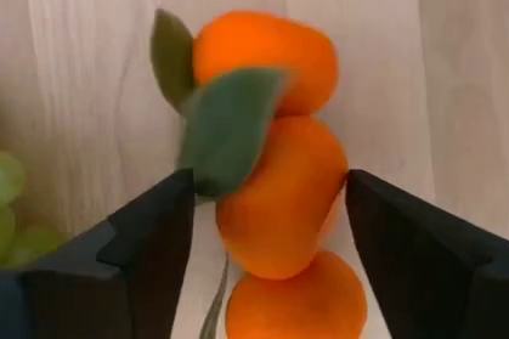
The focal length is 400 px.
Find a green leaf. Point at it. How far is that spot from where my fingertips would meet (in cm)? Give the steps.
Where the fingertips would meet: pixel (271, 192), depth: about 11.0 cm
Green leaf: pixel (171, 37), depth: about 10.4 cm
Ahead = object depth - fingertip depth = 10.4 - 11.0 = -0.6 cm
Right of the fingertips: about -2.7 cm
Down from the fingertips: about -4.2 cm
Total distance = sqrt(ahead^2 + right^2 + down^2) = sqrt((-0.6)^2 + (-2.7)^2 + (-4.2)^2) = 5.0 cm
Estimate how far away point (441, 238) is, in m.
0.067
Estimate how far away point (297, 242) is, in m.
0.093
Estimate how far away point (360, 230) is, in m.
0.098
